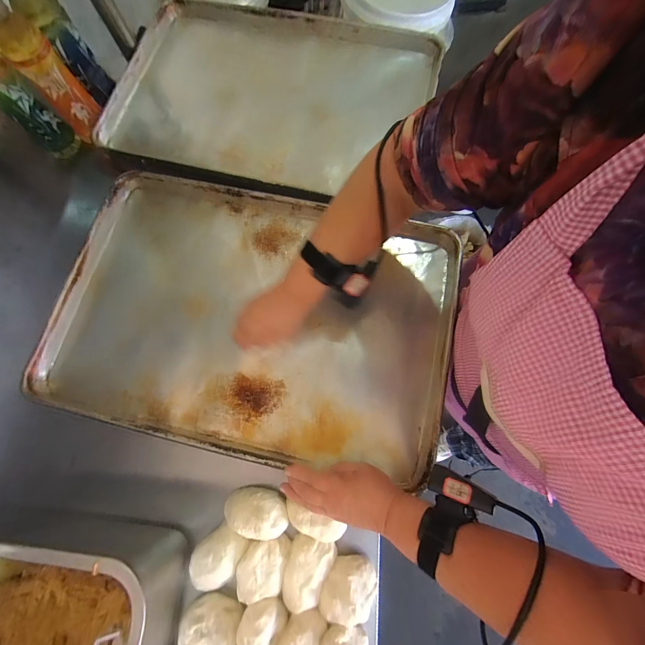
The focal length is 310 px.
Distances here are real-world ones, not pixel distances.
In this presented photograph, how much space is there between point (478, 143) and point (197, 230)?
0.457 meters

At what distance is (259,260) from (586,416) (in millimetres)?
447

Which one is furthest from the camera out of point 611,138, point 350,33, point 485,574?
point 350,33

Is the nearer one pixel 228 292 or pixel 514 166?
pixel 514 166

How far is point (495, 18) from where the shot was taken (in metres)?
1.799

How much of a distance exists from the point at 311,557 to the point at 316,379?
23.1 centimetres

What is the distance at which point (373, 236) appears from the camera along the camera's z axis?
0.370 m

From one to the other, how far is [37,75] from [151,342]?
463 millimetres

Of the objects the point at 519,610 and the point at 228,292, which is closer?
the point at 519,610

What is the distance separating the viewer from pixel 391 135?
33.1 cm

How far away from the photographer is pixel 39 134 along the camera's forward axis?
562mm

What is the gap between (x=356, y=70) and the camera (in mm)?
618

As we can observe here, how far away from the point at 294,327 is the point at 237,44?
2.186ft

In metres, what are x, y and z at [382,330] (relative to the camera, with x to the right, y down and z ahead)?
(0.096, 0.013, 0.487)

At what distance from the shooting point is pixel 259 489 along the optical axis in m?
0.440

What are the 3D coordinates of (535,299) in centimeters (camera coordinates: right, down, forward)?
(16.1, -1.7, 23.0)

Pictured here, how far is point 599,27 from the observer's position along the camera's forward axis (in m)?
0.151

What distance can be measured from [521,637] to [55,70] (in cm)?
92.7

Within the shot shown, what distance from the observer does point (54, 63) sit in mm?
499

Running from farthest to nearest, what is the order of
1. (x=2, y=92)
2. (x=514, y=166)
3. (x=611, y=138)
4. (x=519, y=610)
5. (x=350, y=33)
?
(x=350, y=33) → (x=2, y=92) → (x=519, y=610) → (x=514, y=166) → (x=611, y=138)

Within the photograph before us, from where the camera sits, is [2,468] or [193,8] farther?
[193,8]

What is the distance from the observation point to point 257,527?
404 millimetres

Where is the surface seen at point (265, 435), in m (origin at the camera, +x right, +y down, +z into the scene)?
(-0.082, 0.163, 0.443)
